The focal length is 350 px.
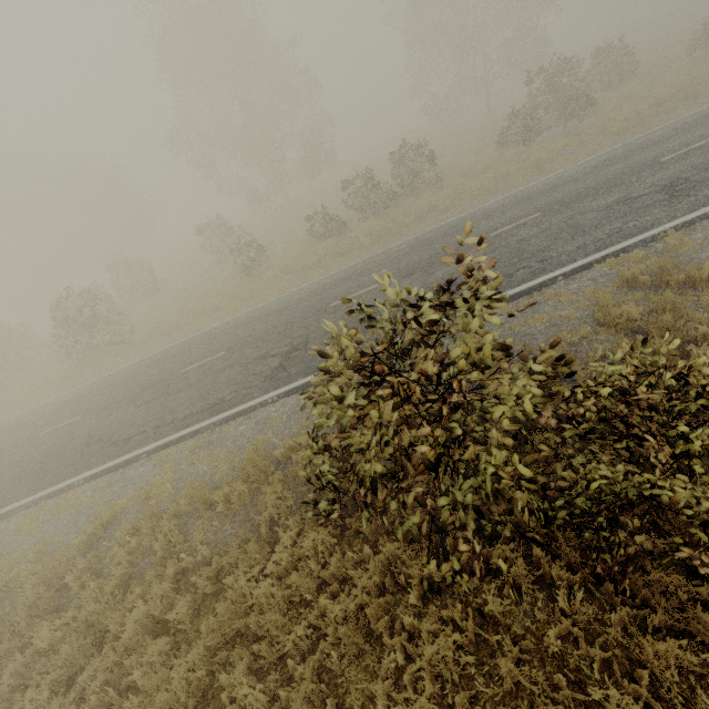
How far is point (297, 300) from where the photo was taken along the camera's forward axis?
46.0 ft

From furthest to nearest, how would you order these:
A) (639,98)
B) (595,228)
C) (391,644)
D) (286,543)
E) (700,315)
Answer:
(639,98), (595,228), (700,315), (286,543), (391,644)

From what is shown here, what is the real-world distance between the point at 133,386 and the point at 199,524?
8658 mm

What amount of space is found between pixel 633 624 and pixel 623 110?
911 inches

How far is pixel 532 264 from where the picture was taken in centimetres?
950

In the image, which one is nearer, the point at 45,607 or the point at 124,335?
the point at 45,607

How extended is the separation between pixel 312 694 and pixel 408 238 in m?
14.5

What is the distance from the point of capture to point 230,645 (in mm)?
5086

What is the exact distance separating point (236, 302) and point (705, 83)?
2408 centimetres

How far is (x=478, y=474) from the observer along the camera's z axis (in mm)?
3408

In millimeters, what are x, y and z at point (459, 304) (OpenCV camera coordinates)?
(1060, -510, 3588)

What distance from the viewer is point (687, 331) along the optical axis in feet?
20.2

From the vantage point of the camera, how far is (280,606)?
15.9 ft

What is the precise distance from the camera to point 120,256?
2595 cm

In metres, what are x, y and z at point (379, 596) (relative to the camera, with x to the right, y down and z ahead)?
(0.34, 3.32, 4.86)

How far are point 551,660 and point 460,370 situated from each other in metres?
3.27

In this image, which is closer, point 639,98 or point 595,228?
point 595,228

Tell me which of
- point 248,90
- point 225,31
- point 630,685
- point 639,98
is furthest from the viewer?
point 248,90

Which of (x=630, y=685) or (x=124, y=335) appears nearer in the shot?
(x=630, y=685)

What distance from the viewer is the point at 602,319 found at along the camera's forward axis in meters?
6.86
